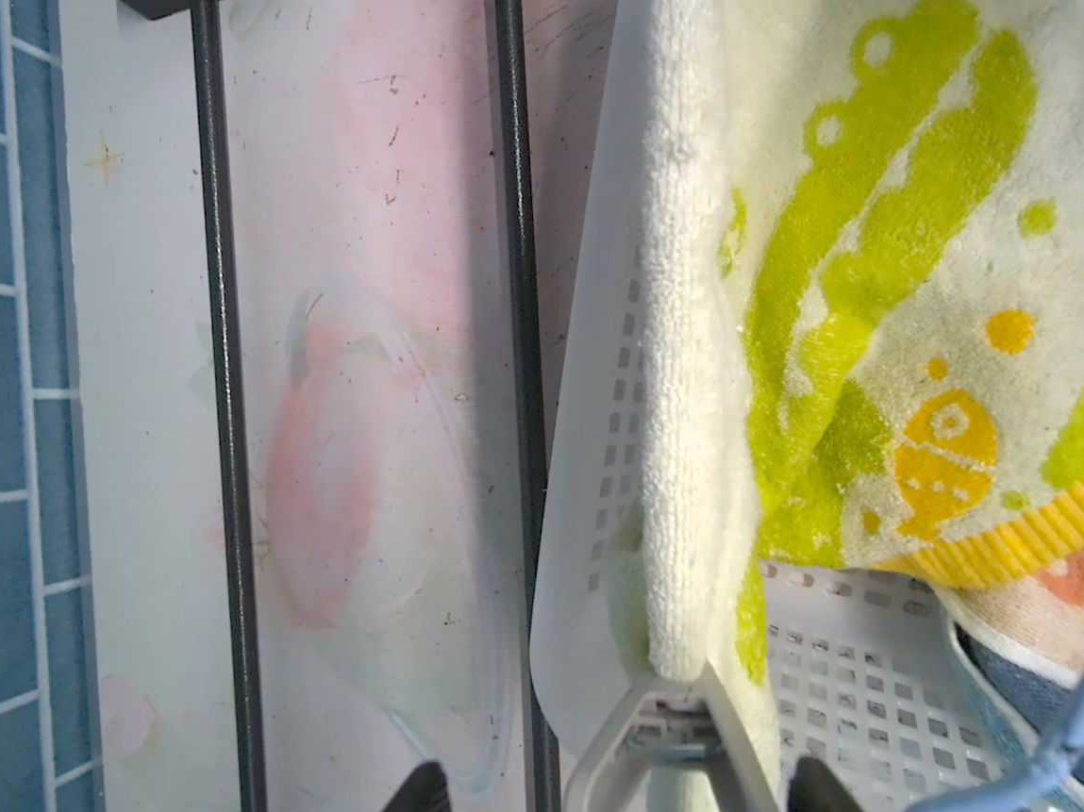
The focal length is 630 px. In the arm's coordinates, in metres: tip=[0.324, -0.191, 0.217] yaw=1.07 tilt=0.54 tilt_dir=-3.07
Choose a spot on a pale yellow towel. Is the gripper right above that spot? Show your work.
Pale yellow towel: pixel (858, 243)
Going straight down, the gripper lands at: (753, 518)
Error right in the image ≈ 0.039 m
Error up in the image ≈ 0.095 m
Image right, in the arm's axes = (cos(yaw), sin(yaw)) = (cos(1.07), sin(1.07)) = (0.480, 0.877)
Image up, in the arm's axes = (-sin(yaw), cos(yaw)) = (-0.877, 0.480)
Move = error right · image right + error up · image up = 0.039 · (0.480, 0.877) + 0.095 · (-0.877, 0.480) = (-0.065, 0.080) m
New position = tip + move = (0.324, -0.191) + (-0.065, 0.080) = (0.259, -0.111) m
Distance to move = √((-0.065)² + 0.080²) = 0.103 m
Lined up (within 0.02 m)? 0.103 ≥ 0.02, so no
